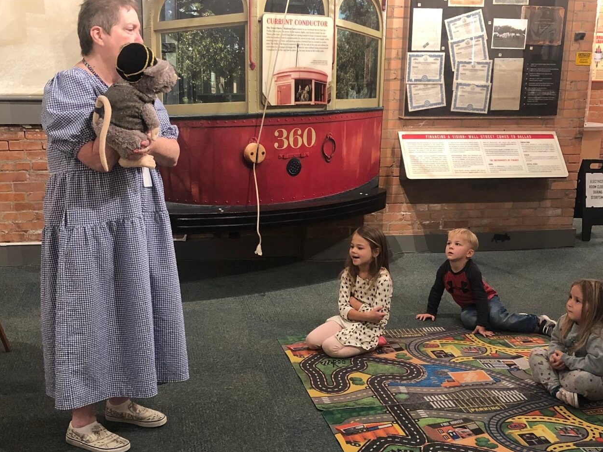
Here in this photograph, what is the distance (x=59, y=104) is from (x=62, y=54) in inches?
104

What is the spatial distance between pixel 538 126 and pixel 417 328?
2467 millimetres

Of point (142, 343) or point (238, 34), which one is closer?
point (142, 343)

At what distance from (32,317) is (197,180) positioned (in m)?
1.23

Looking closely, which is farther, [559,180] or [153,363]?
[559,180]

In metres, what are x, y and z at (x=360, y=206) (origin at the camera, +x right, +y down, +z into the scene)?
(0.39, -0.13, 4.11)

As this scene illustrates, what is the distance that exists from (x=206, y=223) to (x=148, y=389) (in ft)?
4.63

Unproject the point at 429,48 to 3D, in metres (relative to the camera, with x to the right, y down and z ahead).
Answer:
(0.98, -1.36, 4.77)

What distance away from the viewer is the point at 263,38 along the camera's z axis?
353 cm

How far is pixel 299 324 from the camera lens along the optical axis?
11.9 feet

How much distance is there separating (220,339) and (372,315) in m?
0.86

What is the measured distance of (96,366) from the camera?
7.29 feet

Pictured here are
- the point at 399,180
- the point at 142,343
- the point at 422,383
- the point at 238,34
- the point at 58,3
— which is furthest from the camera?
the point at 399,180

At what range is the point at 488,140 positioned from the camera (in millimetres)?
5019

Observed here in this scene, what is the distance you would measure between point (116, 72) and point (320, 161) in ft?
6.37

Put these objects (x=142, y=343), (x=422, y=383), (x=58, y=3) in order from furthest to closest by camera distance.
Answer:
(x=58, y=3)
(x=422, y=383)
(x=142, y=343)

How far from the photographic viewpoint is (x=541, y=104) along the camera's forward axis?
506 cm

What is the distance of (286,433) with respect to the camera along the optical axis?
8.25 ft

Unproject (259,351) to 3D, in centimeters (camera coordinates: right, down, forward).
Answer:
(-22, 64, 326)

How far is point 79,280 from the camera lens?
2121mm

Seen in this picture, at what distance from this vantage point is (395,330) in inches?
140

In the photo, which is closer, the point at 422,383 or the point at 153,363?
the point at 153,363

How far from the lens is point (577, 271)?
466 cm
